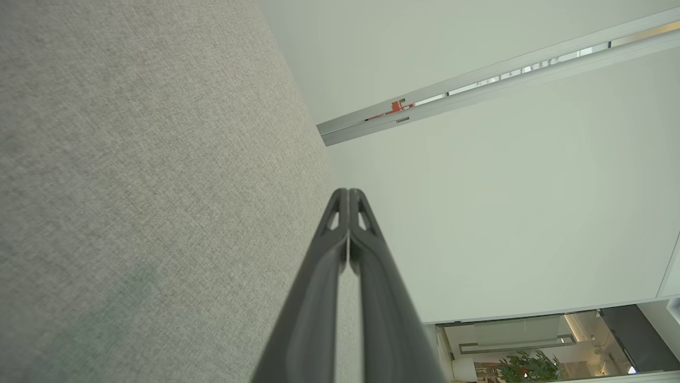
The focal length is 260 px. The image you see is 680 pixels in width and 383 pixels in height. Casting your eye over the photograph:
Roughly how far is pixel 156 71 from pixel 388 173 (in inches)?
26.78

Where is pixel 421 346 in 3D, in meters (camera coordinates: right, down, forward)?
(0.016, 0.033, 0.051)

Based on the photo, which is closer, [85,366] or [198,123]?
[85,366]

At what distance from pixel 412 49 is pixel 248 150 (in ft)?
1.759

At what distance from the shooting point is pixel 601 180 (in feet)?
2.274

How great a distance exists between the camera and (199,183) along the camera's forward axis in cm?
17.8

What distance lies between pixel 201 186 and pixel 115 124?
0.060 metres

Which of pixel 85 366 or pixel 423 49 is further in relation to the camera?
pixel 423 49

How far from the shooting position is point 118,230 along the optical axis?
129mm

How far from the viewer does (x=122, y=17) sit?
0.155 metres

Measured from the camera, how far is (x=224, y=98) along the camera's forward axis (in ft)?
0.728

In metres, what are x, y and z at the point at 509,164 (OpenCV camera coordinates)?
(0.469, -0.048, 0.714)

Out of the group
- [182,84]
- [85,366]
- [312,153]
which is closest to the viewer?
[85,366]

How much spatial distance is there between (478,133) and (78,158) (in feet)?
2.494

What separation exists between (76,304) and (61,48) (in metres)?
0.125

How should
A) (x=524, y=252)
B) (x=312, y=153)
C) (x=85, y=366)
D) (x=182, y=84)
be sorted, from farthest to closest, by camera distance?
1. (x=524, y=252)
2. (x=312, y=153)
3. (x=182, y=84)
4. (x=85, y=366)

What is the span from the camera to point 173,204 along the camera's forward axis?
0.518 feet

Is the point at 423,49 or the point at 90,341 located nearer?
the point at 90,341

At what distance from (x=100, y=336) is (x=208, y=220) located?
0.082 metres

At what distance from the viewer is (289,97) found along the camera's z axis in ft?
1.108

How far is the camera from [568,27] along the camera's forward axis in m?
0.532

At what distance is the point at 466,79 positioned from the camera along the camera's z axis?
2.034 ft

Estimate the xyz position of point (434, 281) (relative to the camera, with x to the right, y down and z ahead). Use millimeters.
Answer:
(366, 387, 999)
